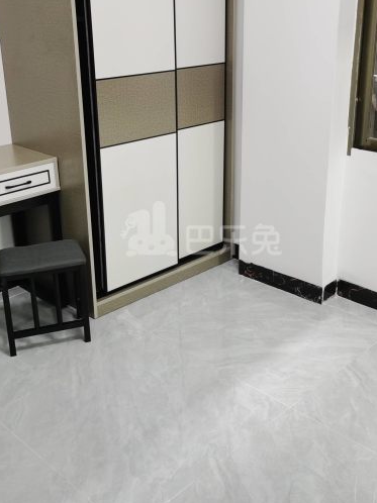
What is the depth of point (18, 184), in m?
2.76
